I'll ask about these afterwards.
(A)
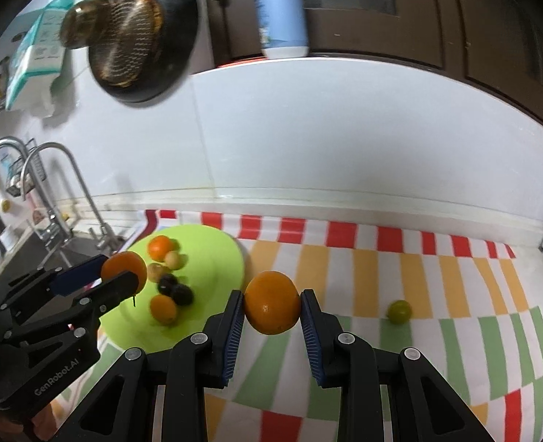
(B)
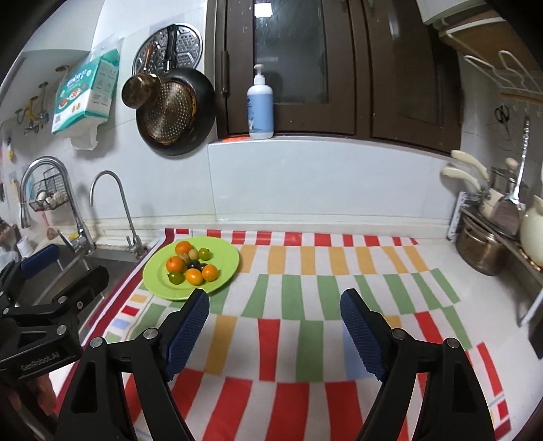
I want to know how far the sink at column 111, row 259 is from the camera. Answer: Approx. 48 centimeters.
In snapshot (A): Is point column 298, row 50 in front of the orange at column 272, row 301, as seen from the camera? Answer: No.
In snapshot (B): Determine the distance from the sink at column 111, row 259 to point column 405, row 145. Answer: Approx. 91 centimeters.
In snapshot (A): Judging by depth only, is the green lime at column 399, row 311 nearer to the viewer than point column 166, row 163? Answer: Yes.
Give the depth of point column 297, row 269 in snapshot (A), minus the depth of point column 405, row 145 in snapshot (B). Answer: -18 centimeters.
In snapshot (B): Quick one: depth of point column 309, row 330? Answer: Approx. 29 centimeters.
